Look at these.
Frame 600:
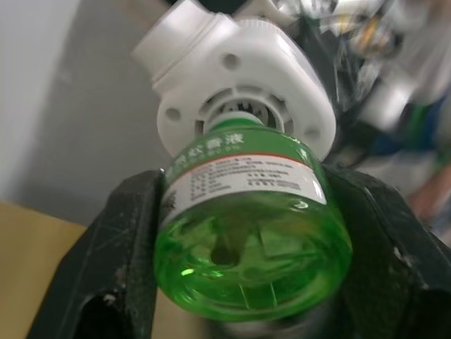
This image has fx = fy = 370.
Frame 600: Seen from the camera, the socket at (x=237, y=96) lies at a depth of 0.116 m.
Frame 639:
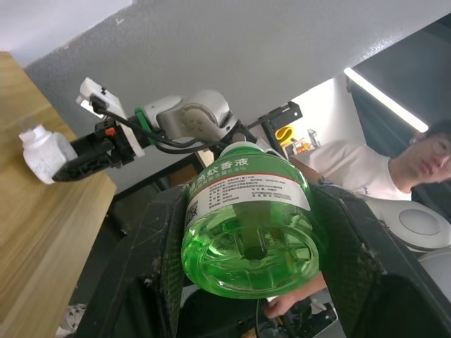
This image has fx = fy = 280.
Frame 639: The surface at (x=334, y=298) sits 0.076 m from the camera.
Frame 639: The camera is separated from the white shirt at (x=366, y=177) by 0.929 m.
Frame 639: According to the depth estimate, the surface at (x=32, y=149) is 0.325 m from the camera.
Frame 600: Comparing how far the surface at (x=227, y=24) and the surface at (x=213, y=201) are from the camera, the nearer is the surface at (x=213, y=201).
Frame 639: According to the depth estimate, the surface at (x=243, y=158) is 0.087 m from the camera.
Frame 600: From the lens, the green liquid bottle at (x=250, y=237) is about 0.075 m away.
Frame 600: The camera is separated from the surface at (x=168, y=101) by 0.120 m.
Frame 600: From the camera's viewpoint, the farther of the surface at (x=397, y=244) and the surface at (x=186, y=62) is the surface at (x=186, y=62).
